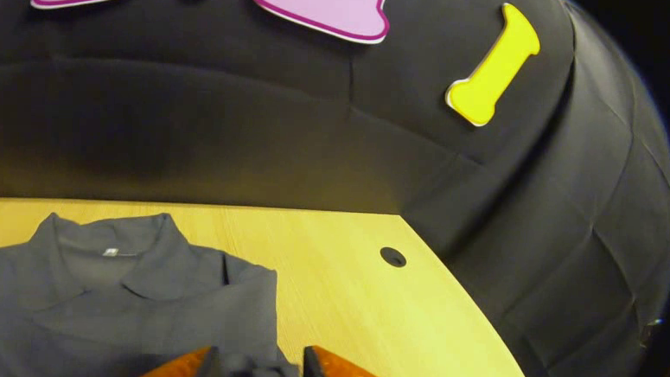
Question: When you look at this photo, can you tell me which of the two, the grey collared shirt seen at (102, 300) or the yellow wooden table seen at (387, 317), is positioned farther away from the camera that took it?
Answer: Farther: the yellow wooden table

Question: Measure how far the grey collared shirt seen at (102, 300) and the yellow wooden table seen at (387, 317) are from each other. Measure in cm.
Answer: The distance is about 33.2 cm.

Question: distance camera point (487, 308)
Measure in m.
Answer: About 0.543 m.

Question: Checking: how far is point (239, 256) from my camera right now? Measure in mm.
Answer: Looks like 311 mm.

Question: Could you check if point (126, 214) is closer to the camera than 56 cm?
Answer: Yes

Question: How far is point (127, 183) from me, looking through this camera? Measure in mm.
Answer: I'd say 277 mm.

